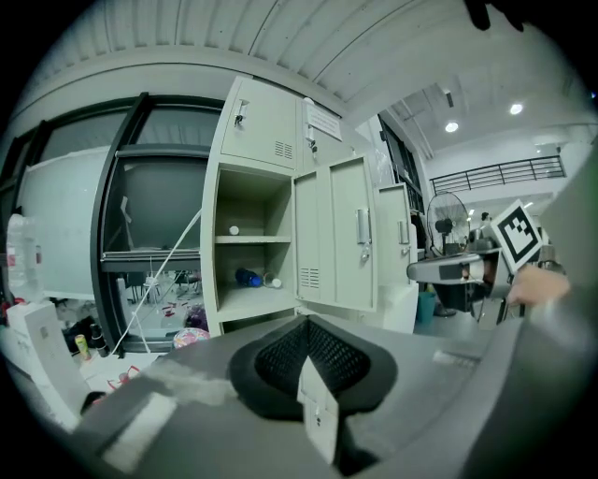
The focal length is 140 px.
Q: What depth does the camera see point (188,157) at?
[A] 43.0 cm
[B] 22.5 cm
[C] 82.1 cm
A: [C]
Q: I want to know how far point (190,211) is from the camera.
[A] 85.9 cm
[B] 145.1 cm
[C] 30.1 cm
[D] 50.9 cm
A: [A]
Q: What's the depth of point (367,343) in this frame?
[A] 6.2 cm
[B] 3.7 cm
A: [A]
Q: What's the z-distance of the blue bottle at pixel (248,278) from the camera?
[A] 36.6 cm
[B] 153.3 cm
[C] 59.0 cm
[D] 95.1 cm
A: [C]
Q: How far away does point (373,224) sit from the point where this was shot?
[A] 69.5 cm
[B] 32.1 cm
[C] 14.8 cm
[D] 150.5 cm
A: [B]
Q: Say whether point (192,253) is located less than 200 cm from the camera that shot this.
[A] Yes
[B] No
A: [A]
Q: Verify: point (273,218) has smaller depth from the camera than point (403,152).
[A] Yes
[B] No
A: [A]
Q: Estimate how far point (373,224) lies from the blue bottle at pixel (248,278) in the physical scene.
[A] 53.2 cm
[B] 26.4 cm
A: [A]
